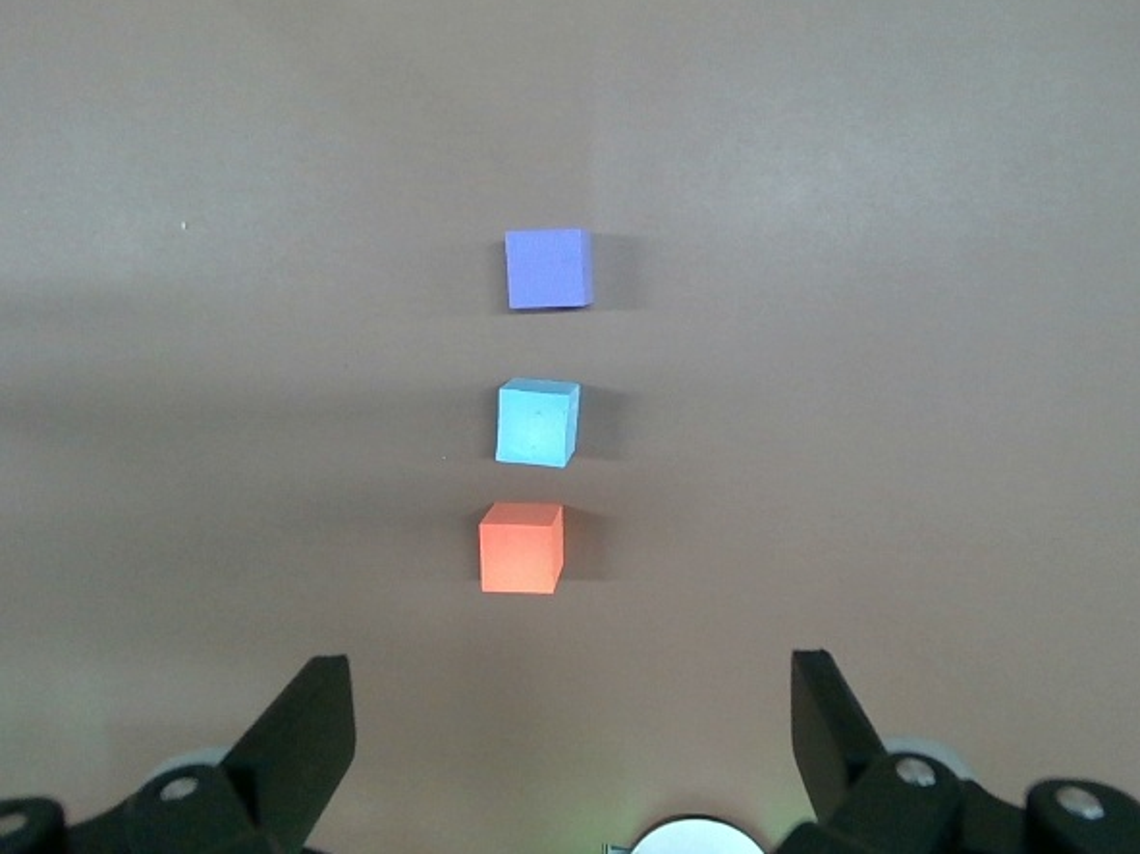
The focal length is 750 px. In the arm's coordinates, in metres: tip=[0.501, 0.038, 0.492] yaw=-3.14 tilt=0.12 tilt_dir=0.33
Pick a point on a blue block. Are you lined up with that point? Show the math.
Blue block: pixel (537, 409)
Spot straight below the gripper: (666, 376)
Offset right in the image ~ -0.102 m
Offset up in the image ~ -0.020 m
Image right, in the arm's axes = (cos(yaw), sin(yaw)) = (cos(-3.14), sin(-3.14)) = (-1.000, -0.002)
Image up, in the arm's axes = (-sin(yaw), cos(yaw)) = (0.002, -1.000)
Move = offset right * image right + offset up * image up = -0.102 * (-1.000, -0.002) + (-0.020) * (0.002, -1.000) = (0.102, 0.020) m
New position = tip + move = (0.501, 0.038) + (0.102, 0.020) = (0.603, 0.058) m
Distance to move = sqrt(0.102**2 + 0.020**2) = 0.104 m
Lined up (within 0.02 m)? 0.104 >= 0.02, so no
